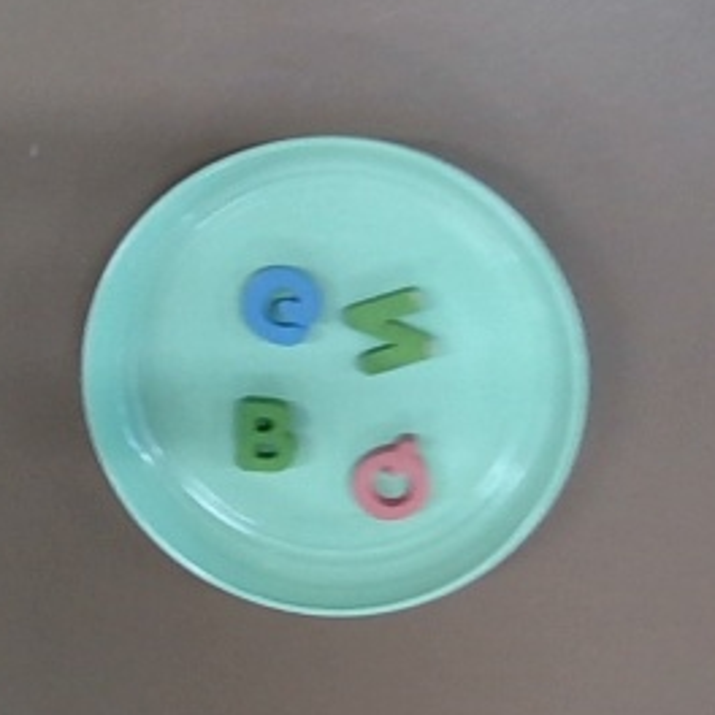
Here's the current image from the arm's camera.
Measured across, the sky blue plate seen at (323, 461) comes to 20cm.
